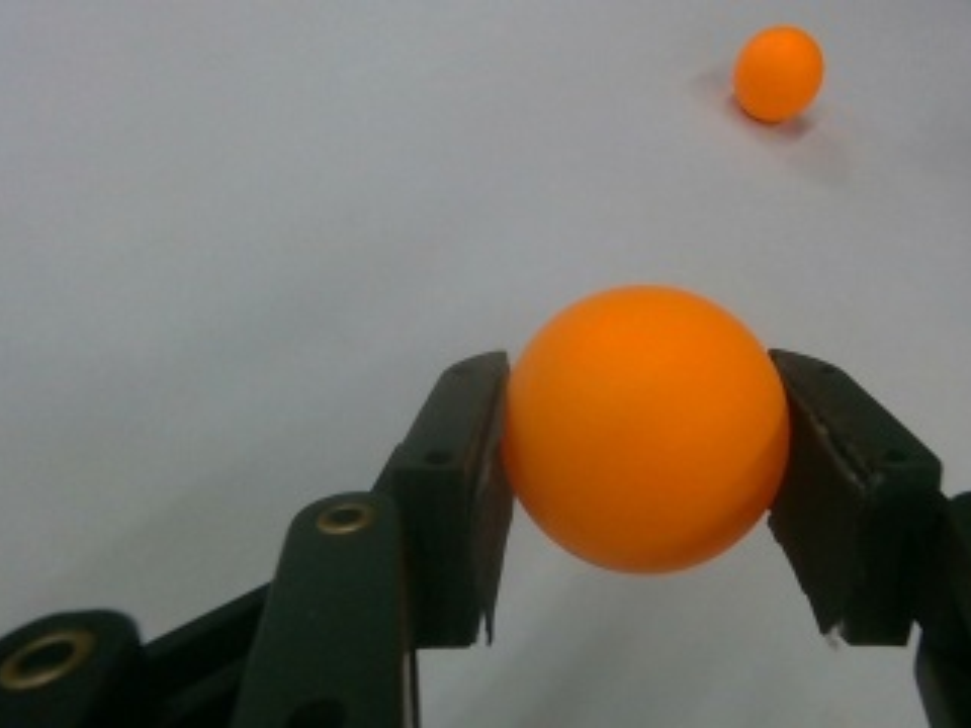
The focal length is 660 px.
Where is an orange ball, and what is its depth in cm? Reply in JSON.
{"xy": [781, 56], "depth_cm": 28.3}
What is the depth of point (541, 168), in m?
0.262
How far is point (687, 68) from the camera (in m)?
0.325
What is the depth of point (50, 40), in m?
0.250
